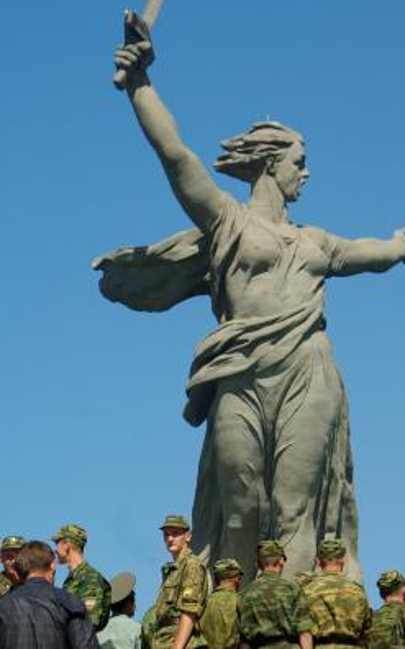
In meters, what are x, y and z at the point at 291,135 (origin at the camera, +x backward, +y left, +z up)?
(-20.75, -0.77, 1.65)

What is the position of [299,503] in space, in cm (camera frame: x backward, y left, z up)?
(-1950, -80, -148)

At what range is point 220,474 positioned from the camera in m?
19.6

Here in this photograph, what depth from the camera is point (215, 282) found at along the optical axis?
2038cm

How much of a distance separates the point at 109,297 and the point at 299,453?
2.54m

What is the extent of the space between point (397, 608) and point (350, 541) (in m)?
3.31

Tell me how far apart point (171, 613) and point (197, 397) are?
4.07 meters

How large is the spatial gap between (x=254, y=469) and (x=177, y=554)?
2.90 metres

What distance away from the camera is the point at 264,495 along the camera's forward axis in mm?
19582

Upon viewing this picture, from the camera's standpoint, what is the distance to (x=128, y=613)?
55.6ft

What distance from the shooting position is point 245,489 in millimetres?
19493

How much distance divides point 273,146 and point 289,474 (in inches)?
117

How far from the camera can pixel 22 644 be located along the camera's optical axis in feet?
38.8

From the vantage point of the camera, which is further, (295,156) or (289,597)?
(295,156)

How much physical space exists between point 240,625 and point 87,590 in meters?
1.09

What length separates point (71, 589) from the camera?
53.6 ft

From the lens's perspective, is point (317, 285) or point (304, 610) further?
point (317, 285)

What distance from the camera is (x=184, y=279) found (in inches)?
815

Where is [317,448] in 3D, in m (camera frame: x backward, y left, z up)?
(-19.67, -0.95, -1.03)

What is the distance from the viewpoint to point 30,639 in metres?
11.8

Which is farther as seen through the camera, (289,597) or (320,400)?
(320,400)
